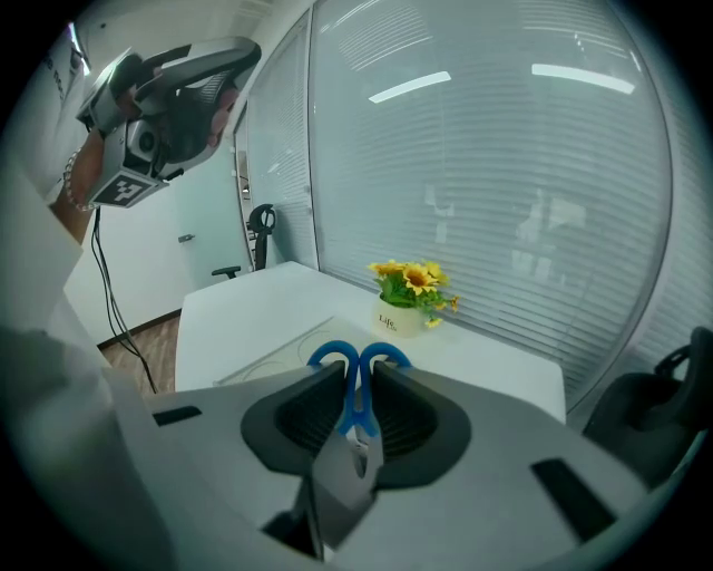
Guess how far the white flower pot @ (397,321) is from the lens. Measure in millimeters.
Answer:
Roughly 358 millimeters
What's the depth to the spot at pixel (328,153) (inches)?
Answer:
Roughly 20.4 inches
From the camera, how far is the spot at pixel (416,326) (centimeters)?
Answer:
Roughly 36.7 centimeters
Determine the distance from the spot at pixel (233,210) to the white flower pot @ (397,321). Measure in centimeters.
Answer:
Roughly 242.6 centimeters
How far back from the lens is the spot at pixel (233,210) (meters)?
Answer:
Roughly 1.774 meters
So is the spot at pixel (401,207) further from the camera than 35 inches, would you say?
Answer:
Nope
